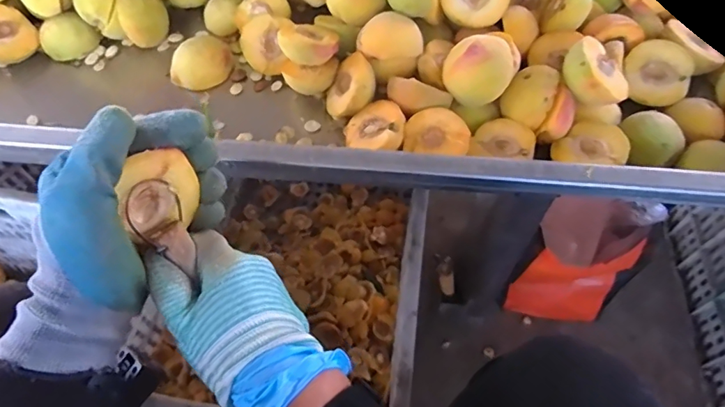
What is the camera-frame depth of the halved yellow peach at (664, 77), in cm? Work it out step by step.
Edges: (623, 68), (694, 68)
Actual size across the view ≈ 6.8 cm
Apparent size = 694 - 623 = 71 px
Focal length ≈ 500 px
Depth = focal length · actual size / apparent size = 500 · 6.8 / 71 = 47.9 cm
